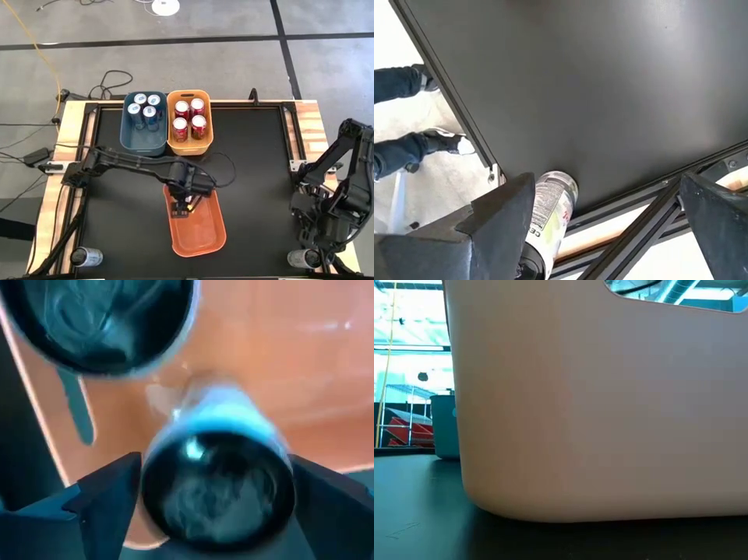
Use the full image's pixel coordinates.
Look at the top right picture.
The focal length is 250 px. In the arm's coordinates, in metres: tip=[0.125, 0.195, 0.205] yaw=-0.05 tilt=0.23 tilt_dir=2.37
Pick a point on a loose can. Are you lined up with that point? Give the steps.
Loose can: pixel (547, 214)
Spot straight below the gripper: (620, 121)
Offset right in the image ≈ -0.059 m
Offset up in the image ≈ -0.070 m
Image right, in the arm's axes = (cos(yaw), sin(yaw)) = (cos(-0.05), sin(-0.05)) = (0.999, -0.050)
Image up, in the arm's axes = (-sin(yaw), cos(yaw)) = (0.050, 0.999)
Move = offset right × image right + offset up × image up = -0.059 × (0.999, -0.050) + (-0.070) × (0.050, 0.999) = (-0.062, -0.067) m
Goal = tip + move = (0.125, 0.195) + (-0.062, -0.067) = (0.063, 0.128) m
Distance to move = √((-0.062)² + (-0.067)²) = 0.091 m
Lined up (within 0.02 m)? 0.091 ≥ 0.02, so no
